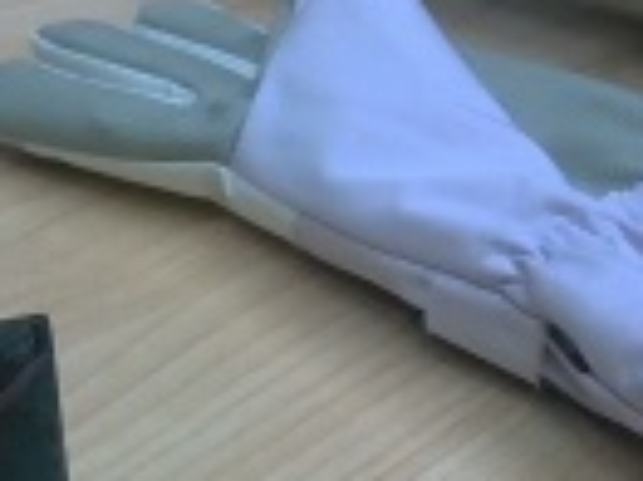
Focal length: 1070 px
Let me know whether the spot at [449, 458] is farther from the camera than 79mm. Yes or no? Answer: Yes
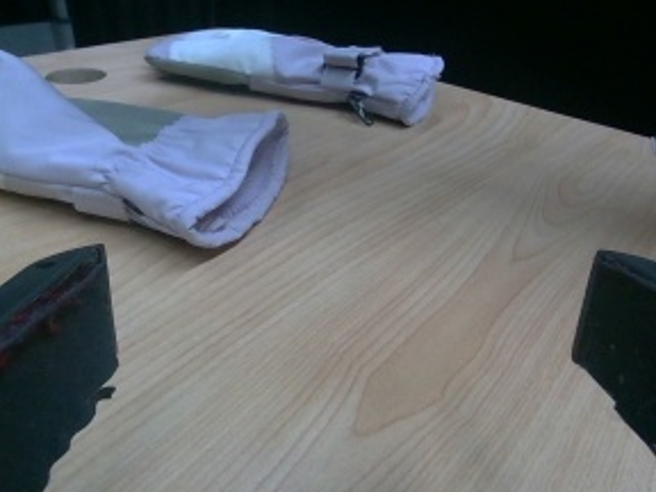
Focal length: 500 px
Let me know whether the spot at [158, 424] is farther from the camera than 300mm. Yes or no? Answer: No
